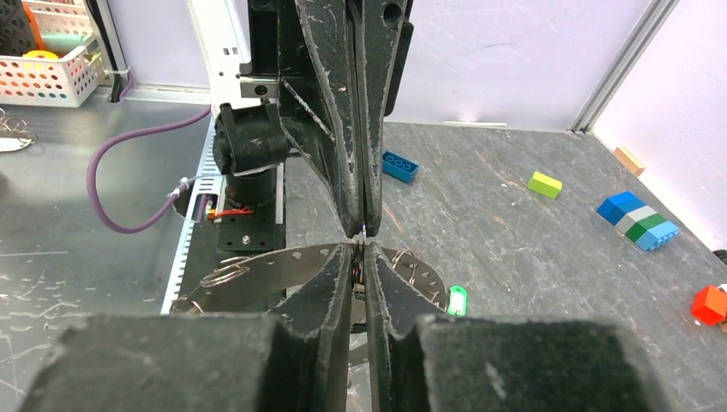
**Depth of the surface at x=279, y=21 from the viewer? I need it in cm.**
Around 15.0cm.

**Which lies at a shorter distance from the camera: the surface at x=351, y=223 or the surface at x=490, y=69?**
The surface at x=351, y=223.

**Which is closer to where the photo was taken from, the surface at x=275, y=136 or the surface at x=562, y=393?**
The surface at x=562, y=393.

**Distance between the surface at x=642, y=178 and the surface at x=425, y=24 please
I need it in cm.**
Around 54.5cm.

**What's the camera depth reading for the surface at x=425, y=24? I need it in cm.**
Around 69.6cm.

